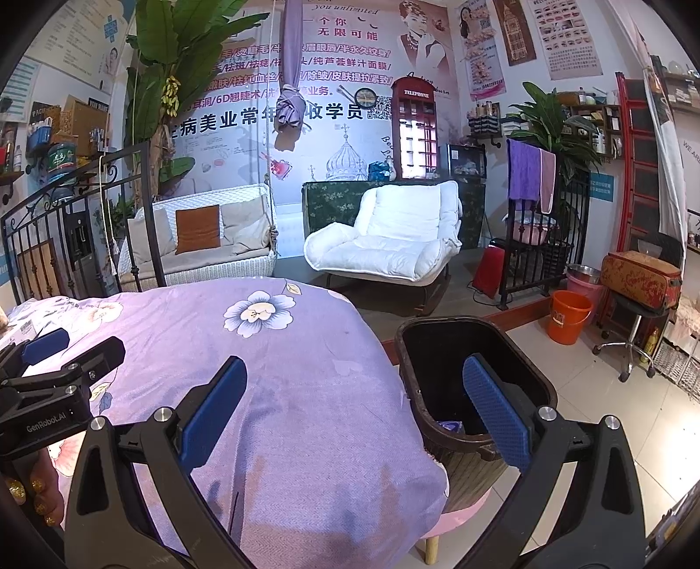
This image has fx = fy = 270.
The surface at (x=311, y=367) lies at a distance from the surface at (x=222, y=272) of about 1.28 m.
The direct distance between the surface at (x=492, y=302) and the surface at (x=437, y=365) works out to 1.23 m.
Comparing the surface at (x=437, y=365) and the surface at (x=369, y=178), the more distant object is the surface at (x=369, y=178).
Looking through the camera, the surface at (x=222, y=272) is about 1.39 m away.
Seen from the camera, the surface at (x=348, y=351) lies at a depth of 0.35 m.
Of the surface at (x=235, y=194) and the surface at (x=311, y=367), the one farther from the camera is the surface at (x=235, y=194).
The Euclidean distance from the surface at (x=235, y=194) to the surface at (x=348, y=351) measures 1.83 m.
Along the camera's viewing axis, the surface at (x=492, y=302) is 1.55 m out.
